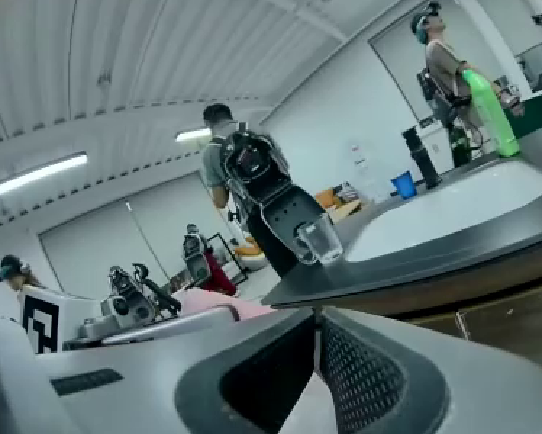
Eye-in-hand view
How far does pixel (136, 217) lie from the point of view of this shot?
Options: 400 cm | 865 cm | 1870 cm | 185 cm
=> 400 cm
Pixel (497, 337) is how far from the camera?
Options: 36 cm | 20 cm | 12 cm | 63 cm
=> 20 cm
What's the camera's distance to pixel (348, 29)?
Options: 260 cm | 132 cm
=> 260 cm
At what distance from the camera does pixel (292, 54) appear?
Options: 587 cm | 147 cm | 74 cm | 294 cm
=> 294 cm
How far does pixel (334, 193) lie from the point of view of this shot?
Options: 392 cm | 746 cm | 205 cm | 1423 cm
=> 392 cm
I want the depth gap: how far behind pixel (232, 83) is pixel (329, 111)?
Options: 51 cm | 24 cm
=> 51 cm
